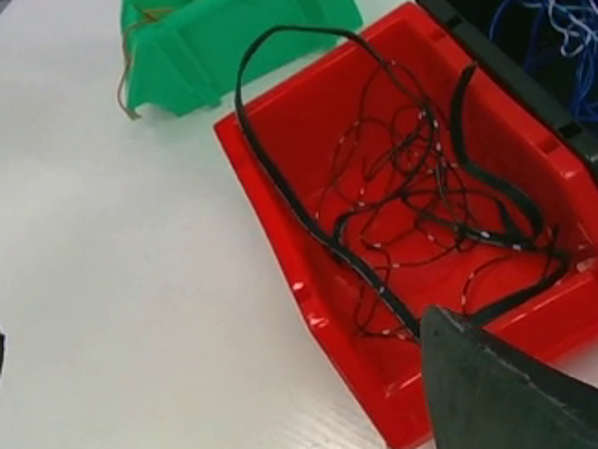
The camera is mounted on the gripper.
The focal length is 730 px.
Prompt: The point at (x=437, y=385) or the point at (x=89, y=216), farther from camera?
Options: the point at (x=437, y=385) | the point at (x=89, y=216)
Response: the point at (x=89, y=216)

Prompt: From this vantage point, how far off is the point at (x=37, y=394)?
Options: 78.7 cm | 43.1 cm
Response: 43.1 cm

Prompt: What distance separates the point at (x=532, y=240) from the point at (x=131, y=304)?
Options: 13.1 cm | 42.5 cm | 23.6 cm | 76.4 cm
Response: 23.6 cm

